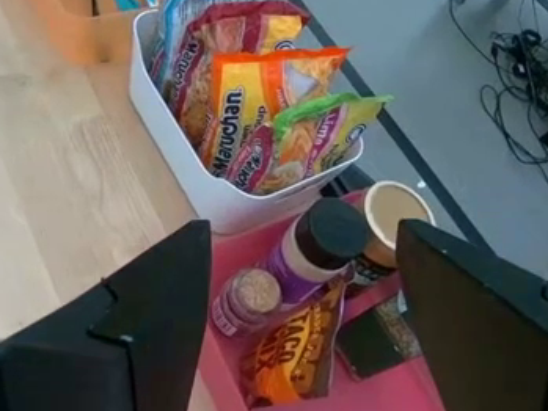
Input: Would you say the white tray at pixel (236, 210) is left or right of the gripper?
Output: left
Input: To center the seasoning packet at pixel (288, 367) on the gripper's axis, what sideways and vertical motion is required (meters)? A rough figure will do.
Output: right by 0.01, down by 0.17
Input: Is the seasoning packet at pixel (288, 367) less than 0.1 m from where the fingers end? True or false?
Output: false
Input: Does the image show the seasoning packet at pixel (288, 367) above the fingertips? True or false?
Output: false
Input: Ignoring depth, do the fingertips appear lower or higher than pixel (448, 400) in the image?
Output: higher
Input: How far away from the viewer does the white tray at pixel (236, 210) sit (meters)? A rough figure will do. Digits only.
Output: 0.39
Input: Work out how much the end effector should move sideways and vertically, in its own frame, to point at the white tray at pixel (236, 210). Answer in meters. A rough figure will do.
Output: left by 0.02, down by 0.12
